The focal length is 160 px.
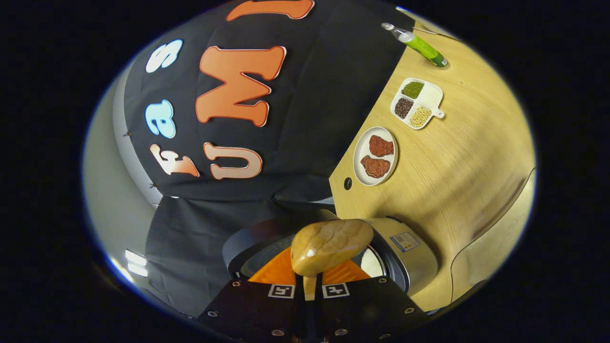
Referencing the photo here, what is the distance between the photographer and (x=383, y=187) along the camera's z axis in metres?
0.445

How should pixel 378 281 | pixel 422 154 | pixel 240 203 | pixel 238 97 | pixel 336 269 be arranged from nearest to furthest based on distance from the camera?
pixel 378 281 < pixel 336 269 < pixel 422 154 < pixel 238 97 < pixel 240 203

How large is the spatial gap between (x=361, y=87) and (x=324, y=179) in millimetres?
723

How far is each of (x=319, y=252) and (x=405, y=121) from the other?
17.60 inches

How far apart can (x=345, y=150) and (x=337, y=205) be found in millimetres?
320

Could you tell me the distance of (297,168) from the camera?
0.841m

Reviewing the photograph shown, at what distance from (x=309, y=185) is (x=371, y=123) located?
2.160ft

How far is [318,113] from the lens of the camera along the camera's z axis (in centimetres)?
56.9

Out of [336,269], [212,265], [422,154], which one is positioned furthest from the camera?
[212,265]

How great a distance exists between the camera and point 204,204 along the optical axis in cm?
98.1

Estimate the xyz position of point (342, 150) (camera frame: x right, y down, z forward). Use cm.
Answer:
(18.5, -13.9, 74.8)

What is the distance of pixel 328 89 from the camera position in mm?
482

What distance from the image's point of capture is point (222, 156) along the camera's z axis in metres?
0.702

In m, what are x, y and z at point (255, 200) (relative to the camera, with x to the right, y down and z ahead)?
(-0.368, 0.211, 1.059)

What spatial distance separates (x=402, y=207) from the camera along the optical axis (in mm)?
349

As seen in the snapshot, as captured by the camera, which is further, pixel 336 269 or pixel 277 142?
pixel 277 142

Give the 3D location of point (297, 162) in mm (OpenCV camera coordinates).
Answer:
(-45, -72, 803)

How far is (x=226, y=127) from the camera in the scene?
576 millimetres

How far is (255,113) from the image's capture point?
0.537m

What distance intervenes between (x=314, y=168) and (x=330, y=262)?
0.781m

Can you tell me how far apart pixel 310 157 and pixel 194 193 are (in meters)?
0.927

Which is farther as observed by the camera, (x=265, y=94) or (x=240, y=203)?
(x=240, y=203)

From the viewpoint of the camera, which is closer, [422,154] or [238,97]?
[422,154]
